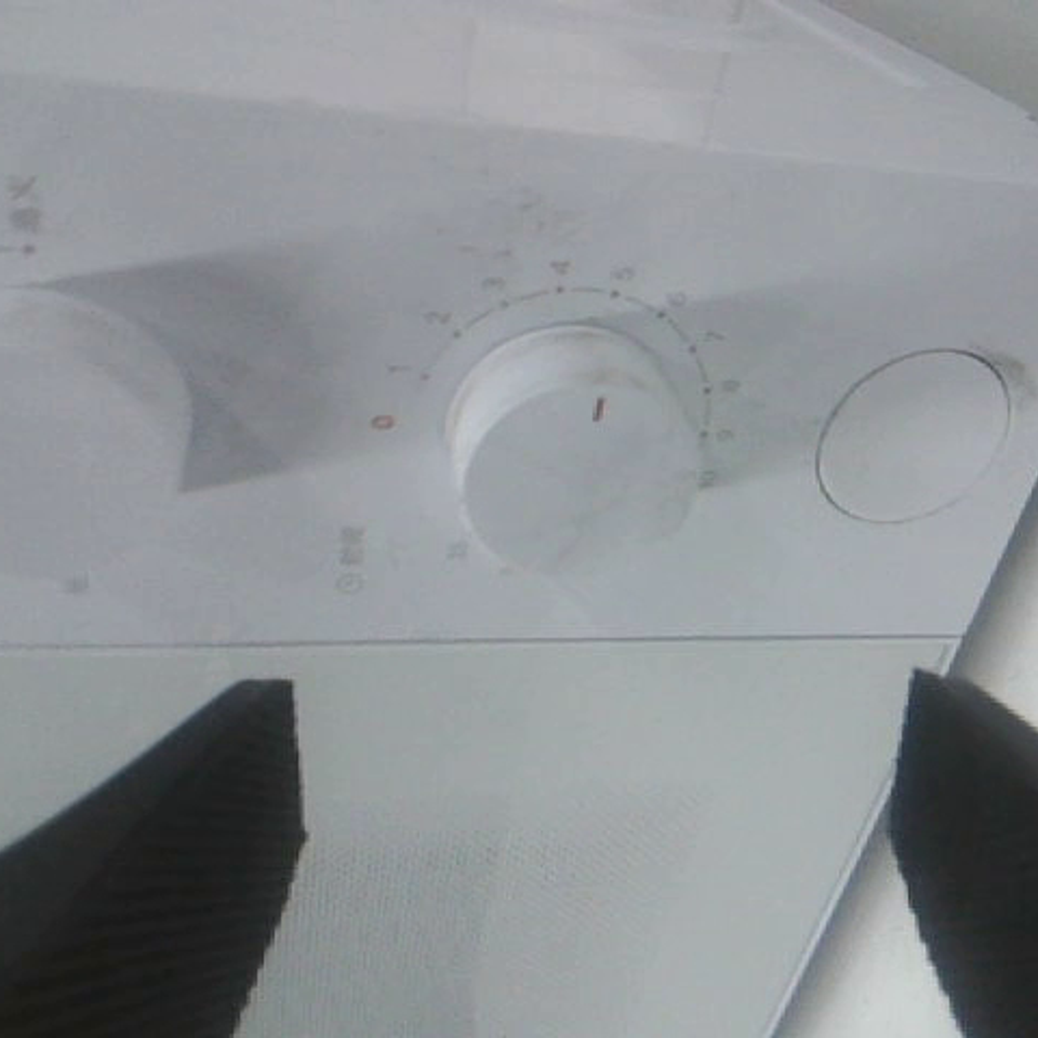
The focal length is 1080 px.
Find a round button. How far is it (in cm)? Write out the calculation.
Location: (571, 433)
Edges: (525, 336), (613, 555)
Size in pixels = sqrt((613 - 525)**2 + (555 - 336)**2) = 236 px
Actual size ~ 3.7 cm
Distance = focal length * actual size / size in pixels = 1080 * 3.7 / 236 = 16.9 cm
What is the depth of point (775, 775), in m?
0.240
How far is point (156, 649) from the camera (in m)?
0.185
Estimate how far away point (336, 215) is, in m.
0.149
